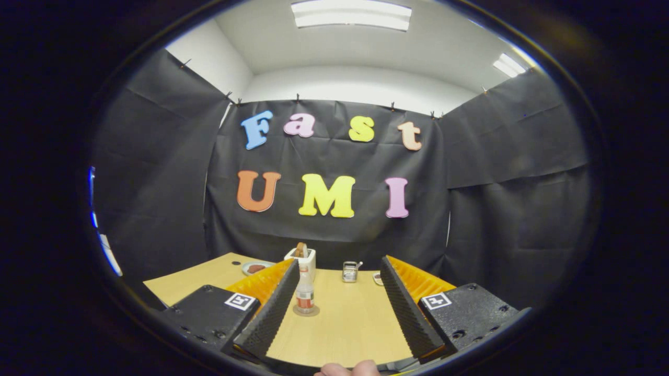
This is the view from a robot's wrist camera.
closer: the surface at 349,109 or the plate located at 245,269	the plate located at 245,269
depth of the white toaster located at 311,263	66.4 cm
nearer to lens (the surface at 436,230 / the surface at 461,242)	the surface at 461,242
